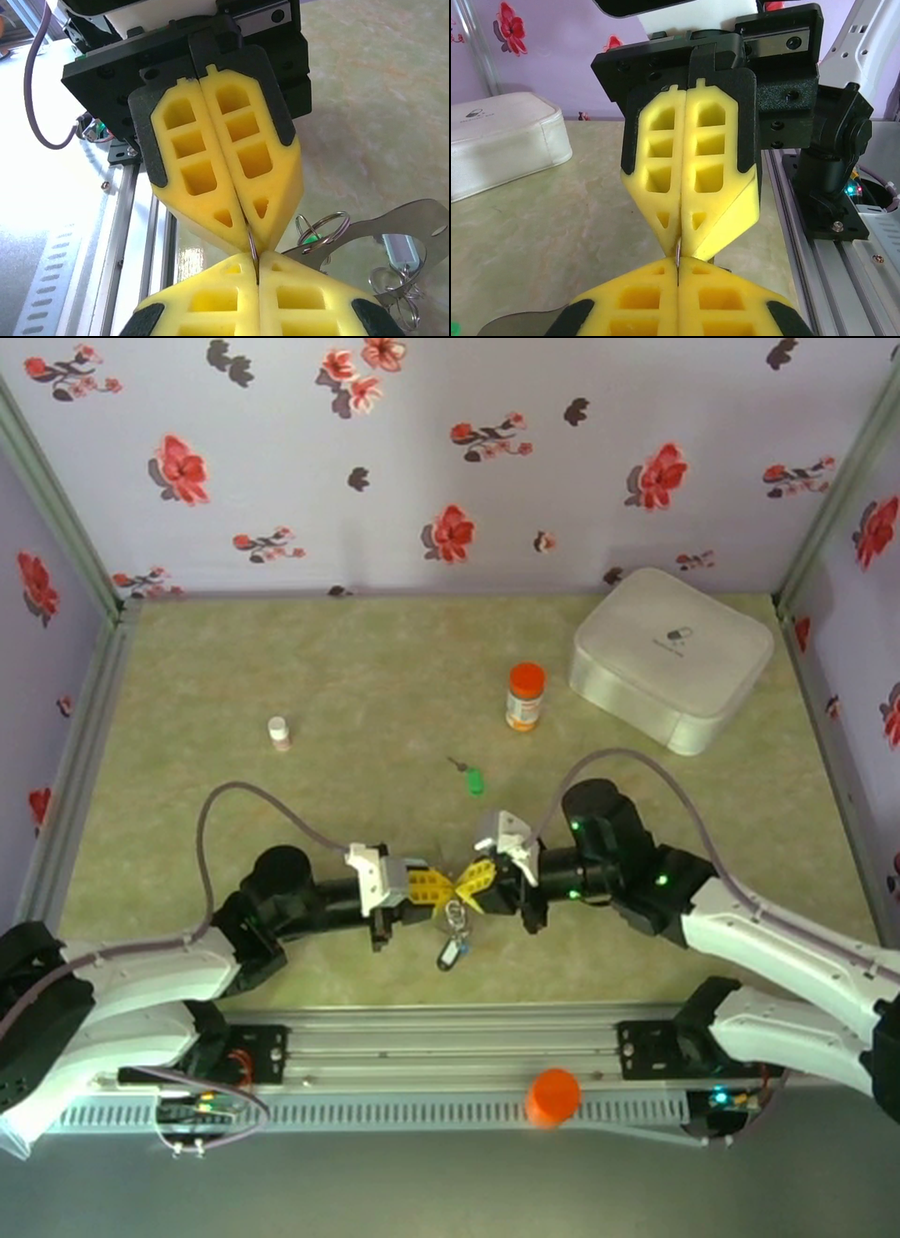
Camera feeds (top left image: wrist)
distance from fingertips to the teal tag at (402, 251)? Something like 19.0 centimeters.
